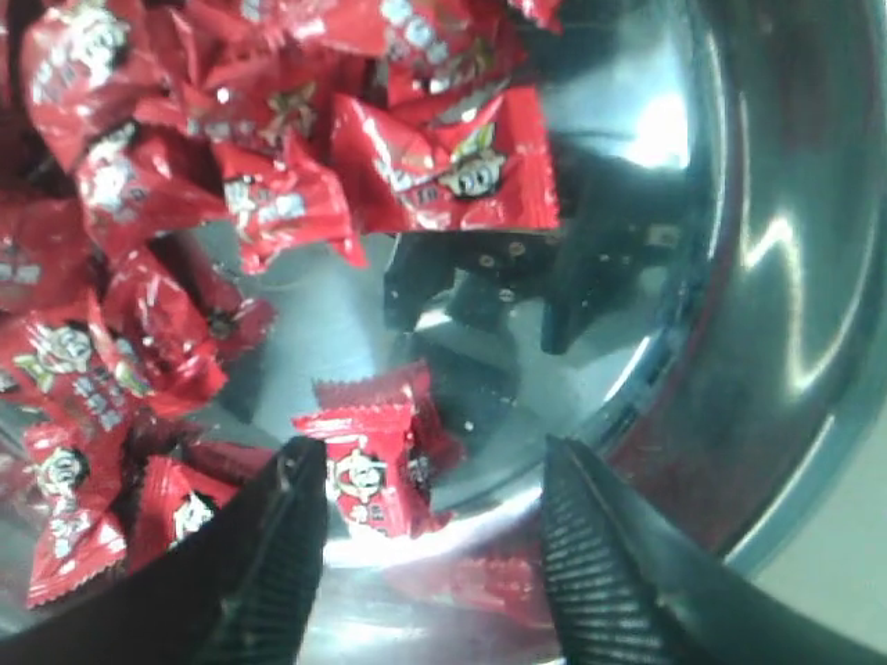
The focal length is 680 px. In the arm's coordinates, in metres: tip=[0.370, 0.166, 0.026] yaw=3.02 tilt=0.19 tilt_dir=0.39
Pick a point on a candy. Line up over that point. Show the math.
Candy: at (81, 543)
Spot straight below the gripper: (467, 367)
Offset right in the image ≈ -0.086 m
Offset up in the image ≈ -0.044 m
Image right, in the arm's axes = (cos(yaw), sin(yaw)) = (cos(3.02), sin(3.02)) = (-0.993, 0.121)
Image up, in the arm's axes = (-sin(yaw), cos(yaw)) = (-0.121, -0.993)
Move = offset right · image right + offset up · image up = -0.086 · (-0.993, 0.121) + (-0.044) · (-0.121, -0.993) = (0.091, 0.033) m
New position = tip + move = (0.370, 0.166) + (0.091, 0.033) = (0.461, 0.199) m
Length of the move = √(0.091² + 0.033²) = 0.097 m
Lined up already (within 0.02 m)? 0.097 ≥ 0.02, so no
